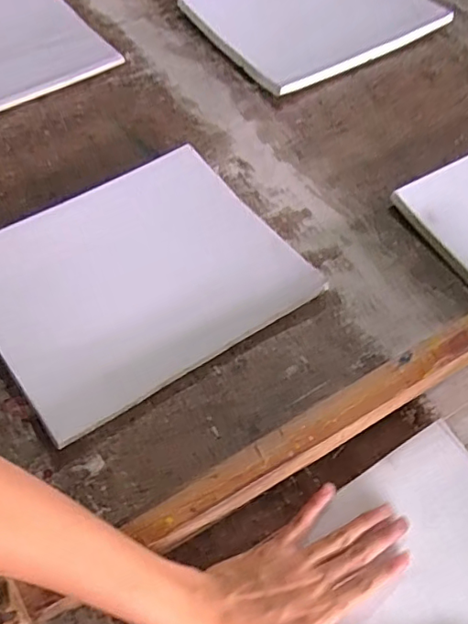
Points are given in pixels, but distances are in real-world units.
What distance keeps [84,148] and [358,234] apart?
0.981 feet

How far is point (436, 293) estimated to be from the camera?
540mm

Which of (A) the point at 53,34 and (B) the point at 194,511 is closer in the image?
(B) the point at 194,511

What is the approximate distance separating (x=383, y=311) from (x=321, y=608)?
0.278 m

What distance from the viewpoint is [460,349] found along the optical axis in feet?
1.457

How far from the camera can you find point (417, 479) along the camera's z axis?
1.323 feet

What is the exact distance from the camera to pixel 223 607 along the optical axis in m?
0.323

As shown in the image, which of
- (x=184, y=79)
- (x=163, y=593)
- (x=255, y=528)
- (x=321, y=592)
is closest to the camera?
(x=163, y=593)

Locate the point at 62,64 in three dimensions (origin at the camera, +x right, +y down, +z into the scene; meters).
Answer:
(-0.195, -0.273, 0.703)

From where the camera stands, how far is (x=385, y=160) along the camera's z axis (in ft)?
2.111

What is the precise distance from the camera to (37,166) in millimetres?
615

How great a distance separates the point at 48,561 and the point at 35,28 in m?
0.666

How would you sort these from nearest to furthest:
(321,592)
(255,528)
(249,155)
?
(321,592), (255,528), (249,155)

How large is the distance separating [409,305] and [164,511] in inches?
11.92

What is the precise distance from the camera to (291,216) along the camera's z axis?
591 millimetres

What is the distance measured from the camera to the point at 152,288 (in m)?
0.519

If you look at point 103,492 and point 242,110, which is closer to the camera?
point 103,492

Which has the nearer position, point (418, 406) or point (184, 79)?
point (418, 406)

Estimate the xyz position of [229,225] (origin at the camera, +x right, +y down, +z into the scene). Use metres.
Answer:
(-0.004, -0.078, 0.560)

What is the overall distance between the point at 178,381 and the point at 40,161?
0.300 meters

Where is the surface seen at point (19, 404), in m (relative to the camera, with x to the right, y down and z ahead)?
(-0.175, 0.077, 0.453)

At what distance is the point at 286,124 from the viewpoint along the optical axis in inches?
26.49

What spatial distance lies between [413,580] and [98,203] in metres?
0.435
